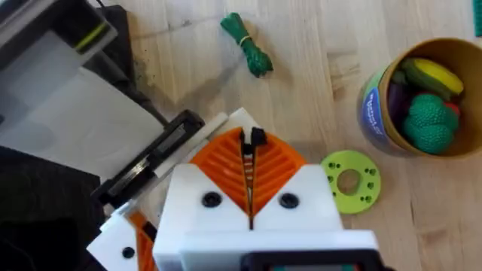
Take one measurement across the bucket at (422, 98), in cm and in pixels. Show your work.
Real size ≈ 13.3 cm
Edge pixels: (420, 44), (420, 155)
Size in pixels = 155 - 44 = 111 px
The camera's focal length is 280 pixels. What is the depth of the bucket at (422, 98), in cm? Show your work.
Distance from the camera = focal length × real size / size in pixels = 280 × 13.3 / 111 = 33.5 cm
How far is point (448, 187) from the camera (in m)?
0.410
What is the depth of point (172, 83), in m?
0.415
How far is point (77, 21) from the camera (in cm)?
12.0
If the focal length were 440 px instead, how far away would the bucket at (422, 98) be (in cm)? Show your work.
Distance from the camera = focal length × real size / size in pixels = 440 × 13.3 / 111 = 52.7 cm
